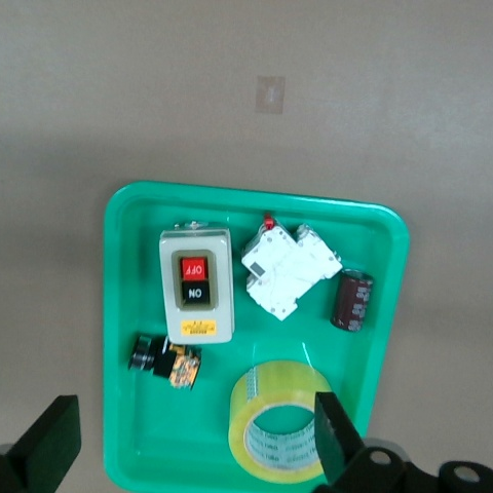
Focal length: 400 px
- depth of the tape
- 40.2 centimeters
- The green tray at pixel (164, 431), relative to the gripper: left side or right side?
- left
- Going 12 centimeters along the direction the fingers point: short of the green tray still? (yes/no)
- yes
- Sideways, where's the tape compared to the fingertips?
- right by 7.3 centimeters
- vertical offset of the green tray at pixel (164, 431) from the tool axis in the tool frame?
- down by 16.0 centimeters
